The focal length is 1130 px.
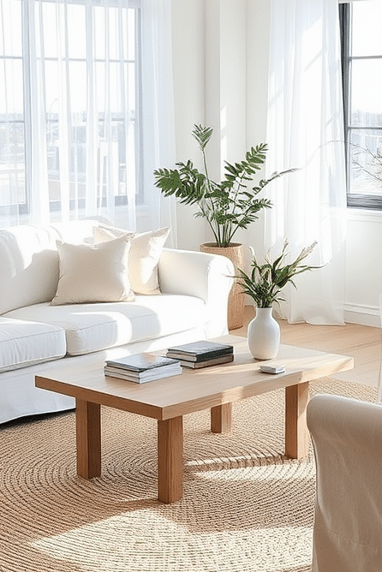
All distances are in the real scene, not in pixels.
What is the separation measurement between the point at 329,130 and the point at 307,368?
296 centimetres

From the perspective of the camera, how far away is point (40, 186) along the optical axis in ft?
22.1

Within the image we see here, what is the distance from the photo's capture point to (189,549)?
12.5 feet

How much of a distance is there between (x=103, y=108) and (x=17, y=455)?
9.54 ft

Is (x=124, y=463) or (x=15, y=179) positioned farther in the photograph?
(x=15, y=179)

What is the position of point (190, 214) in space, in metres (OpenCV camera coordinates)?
(0.00, -0.49, 7.69)

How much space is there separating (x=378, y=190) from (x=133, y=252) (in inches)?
79.5

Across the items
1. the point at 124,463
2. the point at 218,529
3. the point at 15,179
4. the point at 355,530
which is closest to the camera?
the point at 355,530

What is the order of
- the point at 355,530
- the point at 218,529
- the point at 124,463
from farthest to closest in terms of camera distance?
1. the point at 124,463
2. the point at 218,529
3. the point at 355,530

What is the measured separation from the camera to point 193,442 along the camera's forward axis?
495cm

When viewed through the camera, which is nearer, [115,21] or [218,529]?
[218,529]

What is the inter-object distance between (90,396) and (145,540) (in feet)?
2.19

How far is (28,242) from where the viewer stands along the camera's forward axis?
5925mm

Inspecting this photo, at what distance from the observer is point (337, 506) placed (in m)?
3.17

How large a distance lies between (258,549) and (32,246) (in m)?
2.60

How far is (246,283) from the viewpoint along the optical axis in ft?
15.5

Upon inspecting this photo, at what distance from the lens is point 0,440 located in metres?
5.03

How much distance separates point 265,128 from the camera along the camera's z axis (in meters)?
7.70

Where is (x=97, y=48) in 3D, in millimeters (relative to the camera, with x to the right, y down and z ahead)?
(-590, -1492, 6993)

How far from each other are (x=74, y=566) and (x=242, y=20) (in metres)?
4.95

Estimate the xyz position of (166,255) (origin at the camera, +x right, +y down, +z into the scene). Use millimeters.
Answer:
(-136, -171, 6272)

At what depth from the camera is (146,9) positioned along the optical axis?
723 centimetres

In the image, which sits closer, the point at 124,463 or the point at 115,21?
the point at 124,463
